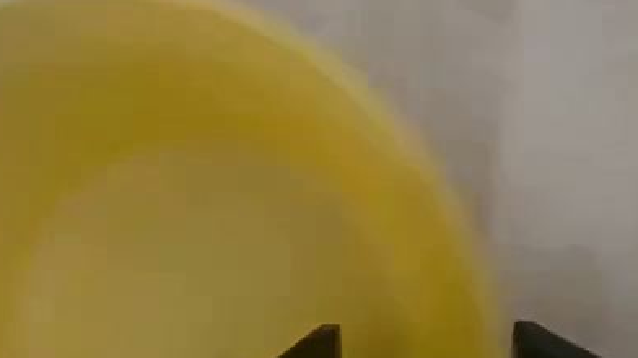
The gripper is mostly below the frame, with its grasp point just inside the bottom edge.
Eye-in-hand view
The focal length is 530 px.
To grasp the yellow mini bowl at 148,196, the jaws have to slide left.
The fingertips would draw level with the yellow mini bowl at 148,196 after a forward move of 1.9 centimetres.
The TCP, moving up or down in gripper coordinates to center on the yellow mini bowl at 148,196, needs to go 2.7 centimetres up.
